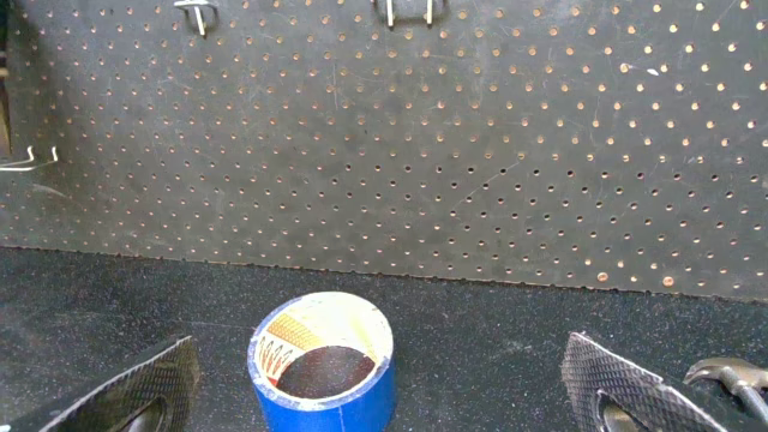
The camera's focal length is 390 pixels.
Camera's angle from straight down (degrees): 60 degrees
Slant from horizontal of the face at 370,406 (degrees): 90 degrees
